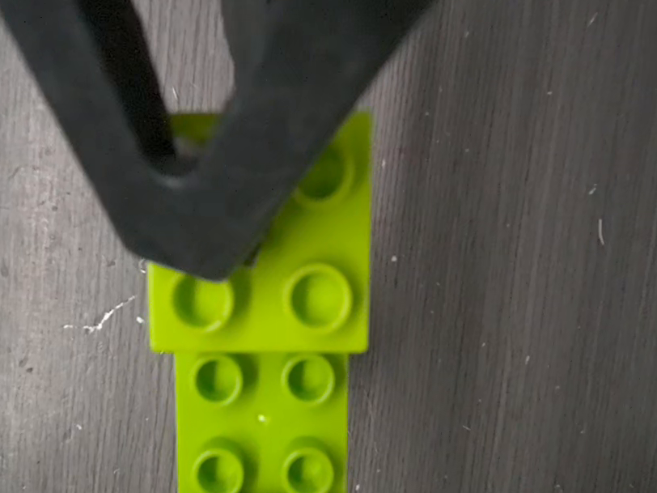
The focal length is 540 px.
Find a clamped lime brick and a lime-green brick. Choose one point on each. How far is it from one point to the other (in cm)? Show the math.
Clamped lime brick: at (289, 302), depth ≈ 7.6 cm
Lime-green brick: at (262, 406), depth ≈ 9.5 cm
Difference in the image plane ≈ 1.8 cm
Depth difference = 9.5 - 7.6 = 1.9 cm
Total distance = sqrt(difference in the image plane^2 + depth difference^2) = sqrt(1.8^2 + 1.9^2) = 2.6 cm
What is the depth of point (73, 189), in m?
0.219
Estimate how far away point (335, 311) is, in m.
0.078
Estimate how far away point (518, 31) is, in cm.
21.1
